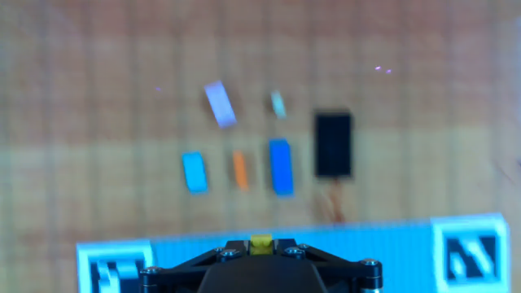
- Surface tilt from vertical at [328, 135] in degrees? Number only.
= 88
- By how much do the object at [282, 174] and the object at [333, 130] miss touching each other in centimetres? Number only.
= 2.1
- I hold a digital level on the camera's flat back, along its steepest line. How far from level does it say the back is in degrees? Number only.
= 1
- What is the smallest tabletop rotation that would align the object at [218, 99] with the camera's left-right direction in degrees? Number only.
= 68
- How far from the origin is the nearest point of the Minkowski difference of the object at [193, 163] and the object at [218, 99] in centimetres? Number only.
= 3.0
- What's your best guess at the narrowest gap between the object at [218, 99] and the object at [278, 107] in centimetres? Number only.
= 3.4
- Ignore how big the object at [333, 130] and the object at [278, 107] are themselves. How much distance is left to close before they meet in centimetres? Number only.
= 2.6
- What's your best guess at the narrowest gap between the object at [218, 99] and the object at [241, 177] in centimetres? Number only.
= 2.3
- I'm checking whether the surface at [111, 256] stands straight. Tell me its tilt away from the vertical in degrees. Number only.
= 87
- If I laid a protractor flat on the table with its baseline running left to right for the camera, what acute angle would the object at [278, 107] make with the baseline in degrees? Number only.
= 74
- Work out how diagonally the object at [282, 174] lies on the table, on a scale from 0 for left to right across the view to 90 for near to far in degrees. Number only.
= 85
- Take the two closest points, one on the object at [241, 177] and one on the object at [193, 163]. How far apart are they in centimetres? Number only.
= 2.6
